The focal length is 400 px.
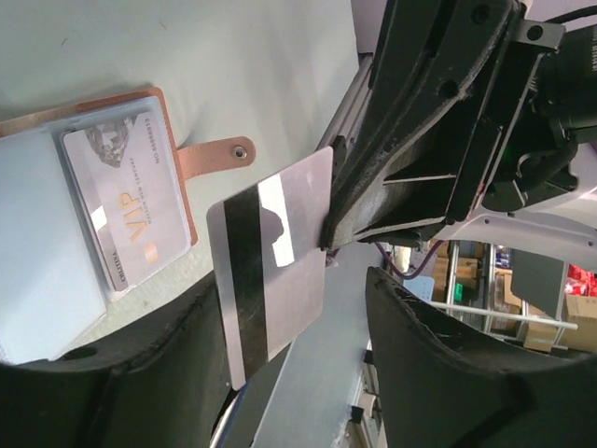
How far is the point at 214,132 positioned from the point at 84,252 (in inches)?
5.49

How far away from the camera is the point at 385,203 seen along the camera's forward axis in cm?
17.9

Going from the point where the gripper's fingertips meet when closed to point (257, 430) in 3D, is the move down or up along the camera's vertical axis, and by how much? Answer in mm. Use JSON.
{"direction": "down", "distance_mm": 190}

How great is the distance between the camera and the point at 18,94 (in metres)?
0.169

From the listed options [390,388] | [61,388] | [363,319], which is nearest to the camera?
[61,388]

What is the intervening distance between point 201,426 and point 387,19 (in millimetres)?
187

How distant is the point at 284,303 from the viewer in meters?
0.154

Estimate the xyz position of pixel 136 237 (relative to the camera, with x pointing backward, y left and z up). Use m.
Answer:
(-0.221, 0.089, -0.007)

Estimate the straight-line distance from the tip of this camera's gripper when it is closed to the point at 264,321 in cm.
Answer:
2.2

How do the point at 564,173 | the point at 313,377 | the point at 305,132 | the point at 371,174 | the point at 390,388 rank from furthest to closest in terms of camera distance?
1. the point at 313,377
2. the point at 305,132
3. the point at 564,173
4. the point at 371,174
5. the point at 390,388

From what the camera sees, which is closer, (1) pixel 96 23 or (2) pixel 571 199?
(1) pixel 96 23

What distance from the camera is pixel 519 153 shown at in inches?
10.69

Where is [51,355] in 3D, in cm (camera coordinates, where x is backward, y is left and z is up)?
(-17.4, 10.8, -5.7)

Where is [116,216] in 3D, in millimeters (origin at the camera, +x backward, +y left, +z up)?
(-207, 94, 4)

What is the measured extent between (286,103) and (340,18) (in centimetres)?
20.6

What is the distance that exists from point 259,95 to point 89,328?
0.776 ft

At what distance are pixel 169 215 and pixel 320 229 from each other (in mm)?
122

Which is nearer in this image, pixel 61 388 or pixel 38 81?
pixel 61 388

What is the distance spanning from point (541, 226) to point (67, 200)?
0.416m

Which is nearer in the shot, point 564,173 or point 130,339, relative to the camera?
point 130,339

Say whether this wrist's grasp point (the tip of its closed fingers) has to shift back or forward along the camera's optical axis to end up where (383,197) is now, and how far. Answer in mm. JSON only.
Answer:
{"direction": "forward", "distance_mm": 25}

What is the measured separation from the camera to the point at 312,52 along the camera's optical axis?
45.5 centimetres

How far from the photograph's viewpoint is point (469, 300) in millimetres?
4155

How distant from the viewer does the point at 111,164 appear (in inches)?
7.92

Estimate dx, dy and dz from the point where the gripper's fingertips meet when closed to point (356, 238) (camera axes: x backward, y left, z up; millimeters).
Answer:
(-20, -25, 12)

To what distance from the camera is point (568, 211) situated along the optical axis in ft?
1.092

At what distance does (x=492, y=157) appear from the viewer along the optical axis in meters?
0.197
